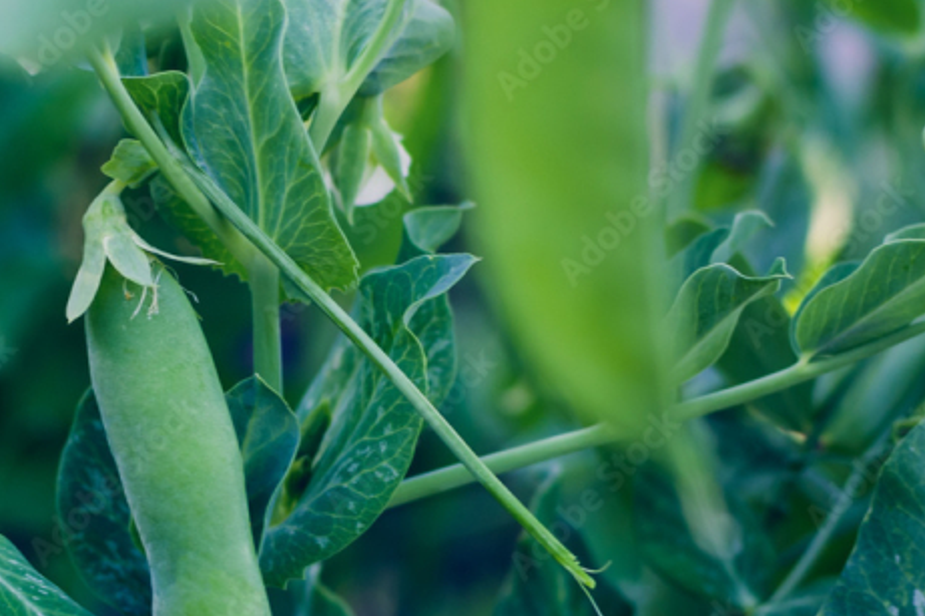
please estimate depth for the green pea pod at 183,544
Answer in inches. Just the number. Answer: 8.0
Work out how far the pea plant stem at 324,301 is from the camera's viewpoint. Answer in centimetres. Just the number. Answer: 20.0
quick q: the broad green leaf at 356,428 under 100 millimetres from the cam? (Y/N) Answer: N
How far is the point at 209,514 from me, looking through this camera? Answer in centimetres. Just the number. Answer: 20.3
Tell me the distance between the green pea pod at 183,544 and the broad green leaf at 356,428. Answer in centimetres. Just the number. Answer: 3.5
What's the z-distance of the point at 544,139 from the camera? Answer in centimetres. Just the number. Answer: 14.6
